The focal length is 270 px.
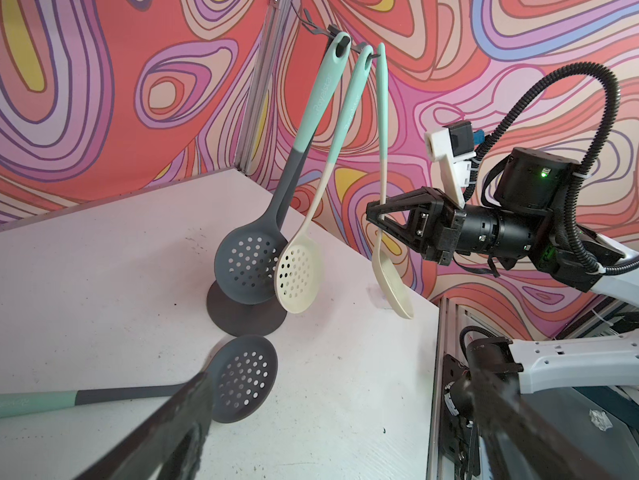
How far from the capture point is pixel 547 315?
64.7 cm

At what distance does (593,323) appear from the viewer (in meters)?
0.59

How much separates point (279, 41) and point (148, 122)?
15.14 inches

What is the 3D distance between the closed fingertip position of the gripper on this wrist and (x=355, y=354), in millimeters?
433

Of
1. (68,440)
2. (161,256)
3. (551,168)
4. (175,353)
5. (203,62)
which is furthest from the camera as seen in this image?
(203,62)

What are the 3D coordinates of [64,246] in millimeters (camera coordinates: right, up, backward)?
(-397, -9, -457)

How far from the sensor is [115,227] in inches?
20.50

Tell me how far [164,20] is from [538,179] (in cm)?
65.2

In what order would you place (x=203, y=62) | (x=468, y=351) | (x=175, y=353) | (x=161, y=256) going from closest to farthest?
(x=175, y=353), (x=468, y=351), (x=161, y=256), (x=203, y=62)

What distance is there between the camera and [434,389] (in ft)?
1.66

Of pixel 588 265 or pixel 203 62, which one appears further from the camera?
pixel 203 62

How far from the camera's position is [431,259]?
32.3 cm

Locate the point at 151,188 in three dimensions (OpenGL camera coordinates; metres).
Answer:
(-0.385, 0.112, -0.657)

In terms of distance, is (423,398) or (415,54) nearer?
(423,398)

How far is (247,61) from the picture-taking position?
27.93 inches

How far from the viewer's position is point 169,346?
402mm

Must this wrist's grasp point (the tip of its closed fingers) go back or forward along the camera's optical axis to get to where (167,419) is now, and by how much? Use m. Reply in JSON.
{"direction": "back", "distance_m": 0.019}

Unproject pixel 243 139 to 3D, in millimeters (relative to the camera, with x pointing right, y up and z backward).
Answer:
(-230, 293, -849)

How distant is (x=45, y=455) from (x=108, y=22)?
0.54 meters

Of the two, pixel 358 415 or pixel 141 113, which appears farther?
pixel 141 113

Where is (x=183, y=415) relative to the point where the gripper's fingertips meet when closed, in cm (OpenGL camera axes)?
(-4.8, 0.2, 1.4)

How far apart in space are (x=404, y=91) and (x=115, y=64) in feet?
1.86

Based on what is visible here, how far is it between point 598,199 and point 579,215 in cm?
4.3

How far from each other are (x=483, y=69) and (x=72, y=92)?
749mm

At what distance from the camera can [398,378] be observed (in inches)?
19.35

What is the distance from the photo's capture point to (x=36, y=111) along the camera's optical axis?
43.5 centimetres

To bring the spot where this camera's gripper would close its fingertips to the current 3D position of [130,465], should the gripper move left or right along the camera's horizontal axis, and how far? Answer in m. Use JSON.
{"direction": "left", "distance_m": 0.050}
